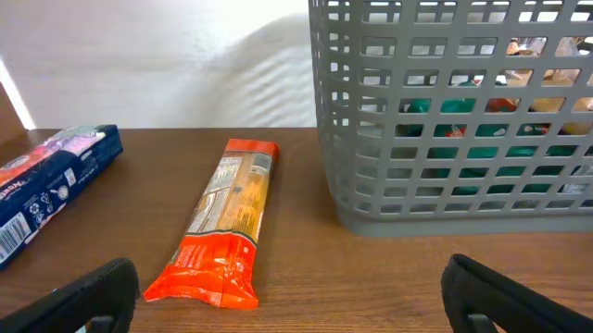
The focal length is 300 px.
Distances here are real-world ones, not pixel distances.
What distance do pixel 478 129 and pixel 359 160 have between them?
0.105 m

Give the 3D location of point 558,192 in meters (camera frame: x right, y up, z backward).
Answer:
(0.269, -0.026, -0.306)

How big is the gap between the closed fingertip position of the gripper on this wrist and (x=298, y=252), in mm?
240

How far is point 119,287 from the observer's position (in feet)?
0.276

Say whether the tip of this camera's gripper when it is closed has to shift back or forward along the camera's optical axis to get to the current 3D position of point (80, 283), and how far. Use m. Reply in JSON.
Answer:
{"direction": "back", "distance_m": 0.022}

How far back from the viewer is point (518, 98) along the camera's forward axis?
0.753ft

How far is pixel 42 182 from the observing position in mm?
347

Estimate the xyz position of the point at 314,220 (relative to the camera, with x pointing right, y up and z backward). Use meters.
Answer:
(0.022, -0.066, -0.373)

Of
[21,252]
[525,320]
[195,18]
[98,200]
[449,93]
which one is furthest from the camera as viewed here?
[195,18]

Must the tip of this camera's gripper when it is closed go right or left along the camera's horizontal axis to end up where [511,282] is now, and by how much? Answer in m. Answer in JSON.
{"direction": "right", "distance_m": 0.054}

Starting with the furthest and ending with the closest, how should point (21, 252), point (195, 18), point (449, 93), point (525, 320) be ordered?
point (195, 18) > point (21, 252) > point (449, 93) > point (525, 320)

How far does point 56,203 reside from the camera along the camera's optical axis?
368 mm

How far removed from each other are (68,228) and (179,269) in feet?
0.640

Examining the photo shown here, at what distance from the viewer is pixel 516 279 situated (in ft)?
0.968

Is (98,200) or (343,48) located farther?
(98,200)

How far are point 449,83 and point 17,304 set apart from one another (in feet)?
1.386

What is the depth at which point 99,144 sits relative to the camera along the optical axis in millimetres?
448

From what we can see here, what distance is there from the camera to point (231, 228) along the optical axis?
303mm

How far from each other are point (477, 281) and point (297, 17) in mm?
532

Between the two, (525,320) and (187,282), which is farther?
(187,282)

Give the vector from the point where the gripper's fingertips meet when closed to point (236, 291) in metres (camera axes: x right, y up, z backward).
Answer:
(-0.052, -0.075, -0.167)

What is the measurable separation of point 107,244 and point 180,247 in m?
0.112

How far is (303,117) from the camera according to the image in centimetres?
61.9

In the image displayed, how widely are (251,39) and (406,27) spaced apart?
0.398 meters

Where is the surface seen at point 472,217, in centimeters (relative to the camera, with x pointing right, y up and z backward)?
(19.1, -5.5, -32.6)

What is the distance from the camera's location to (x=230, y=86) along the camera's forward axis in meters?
0.584

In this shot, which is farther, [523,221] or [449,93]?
[523,221]
